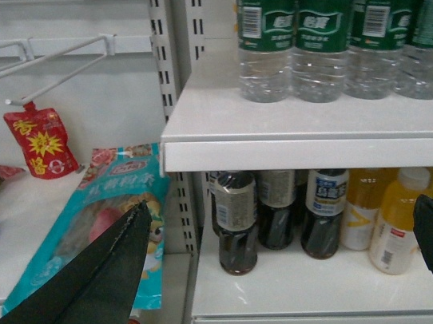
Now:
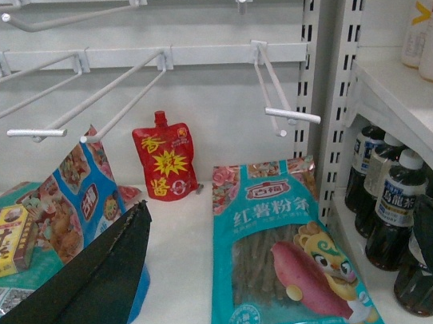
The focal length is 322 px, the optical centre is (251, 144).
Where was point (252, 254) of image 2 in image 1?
[84, 218]
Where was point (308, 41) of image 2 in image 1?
[160, 34]
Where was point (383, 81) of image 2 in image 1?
[201, 67]
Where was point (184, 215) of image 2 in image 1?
[55, 191]
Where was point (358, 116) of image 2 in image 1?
hidden
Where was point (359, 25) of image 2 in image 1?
[201, 19]
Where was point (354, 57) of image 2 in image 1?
[203, 48]
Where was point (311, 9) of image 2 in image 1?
[156, 6]
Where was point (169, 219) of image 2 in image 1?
[41, 193]
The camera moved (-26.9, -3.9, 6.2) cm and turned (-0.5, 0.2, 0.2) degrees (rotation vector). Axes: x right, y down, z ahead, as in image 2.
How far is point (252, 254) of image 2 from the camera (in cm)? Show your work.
Same point in image 1: (84, 218)
Lens distortion: small
Corrected for the turn = (84, 218) rotated by (0.5, -0.2, -0.2) degrees = (83, 216)
Disparity in x = 83 − 252 = -169 px
Pixels from centre = 83 − 251 = -168 px
Depth = (focal length × move right − pixels from centre × move ahead) / disparity = (322 × (-26.9) − (-168) × 6.2) / (-169) = (-8661.8 − (-1041.6)) / (-169) = -7620.2 / (-169) = 45.1 cm
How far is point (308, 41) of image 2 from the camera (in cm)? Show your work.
Same point in image 1: (160, 34)
Lens distortion: small
Corrected for the turn = (160, 34) rotated by (0.5, -0.2, -0.2) degrees = (158, 31)
Disparity in x = 158 − 308 = -150 px
Pixels from centre = 158 − 251 = -93 px
Depth = (focal length × move right − pixels from centre × move ahead) / disparity = (322 × (-26.9) − (-93) × 6.2) / (-150) = (-8661.8 − (-576.6)) / (-150) = -8085.2 / (-150) = 53.9 cm
